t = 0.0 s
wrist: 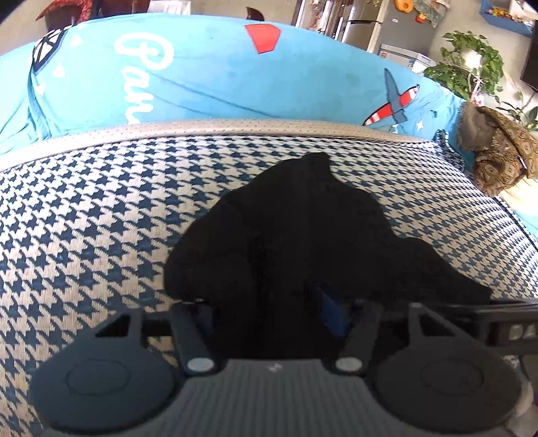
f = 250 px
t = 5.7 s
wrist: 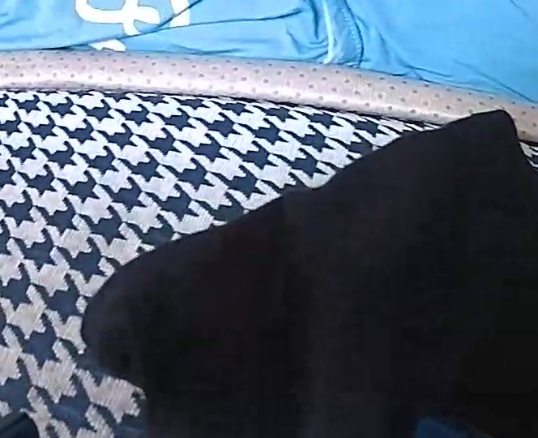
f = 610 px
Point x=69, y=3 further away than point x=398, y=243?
Yes.

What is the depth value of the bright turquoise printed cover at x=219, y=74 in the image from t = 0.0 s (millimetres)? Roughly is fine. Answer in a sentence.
In camera coordinates, the bright turquoise printed cover at x=219, y=74 in the image from t = 0.0 s has a depth of 293 mm.

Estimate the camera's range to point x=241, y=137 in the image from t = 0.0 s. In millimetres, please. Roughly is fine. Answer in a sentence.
Point x=241, y=137 in the image from t = 0.0 s lies at roughly 311 mm from the camera.

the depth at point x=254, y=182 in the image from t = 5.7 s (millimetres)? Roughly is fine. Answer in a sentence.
Point x=254, y=182 in the image from t = 5.7 s has a depth from the camera of 287 mm.

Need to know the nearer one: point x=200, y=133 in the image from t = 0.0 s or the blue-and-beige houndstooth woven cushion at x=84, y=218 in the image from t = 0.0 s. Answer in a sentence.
Between point x=200, y=133 in the image from t = 0.0 s and the blue-and-beige houndstooth woven cushion at x=84, y=218 in the image from t = 0.0 s, the one more in the foreground is the blue-and-beige houndstooth woven cushion at x=84, y=218 in the image from t = 0.0 s.

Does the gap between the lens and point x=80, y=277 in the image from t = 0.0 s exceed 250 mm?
No.

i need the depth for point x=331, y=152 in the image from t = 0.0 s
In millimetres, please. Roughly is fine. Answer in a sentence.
In camera coordinates, point x=331, y=152 in the image from t = 0.0 s has a depth of 337 mm.

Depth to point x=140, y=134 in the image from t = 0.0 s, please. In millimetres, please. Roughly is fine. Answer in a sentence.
The camera depth at point x=140, y=134 in the image from t = 0.0 s is 266 mm.

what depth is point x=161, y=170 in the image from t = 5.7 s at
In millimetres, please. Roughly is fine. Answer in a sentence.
Point x=161, y=170 in the image from t = 5.7 s appears at a camera distance of 296 mm.

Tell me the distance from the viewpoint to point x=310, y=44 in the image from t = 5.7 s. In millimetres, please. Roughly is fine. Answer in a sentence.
The camera sees point x=310, y=44 in the image from t = 5.7 s at a depth of 359 mm.

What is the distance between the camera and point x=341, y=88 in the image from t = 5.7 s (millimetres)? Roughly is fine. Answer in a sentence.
The photo places point x=341, y=88 in the image from t = 5.7 s at a depth of 339 mm.

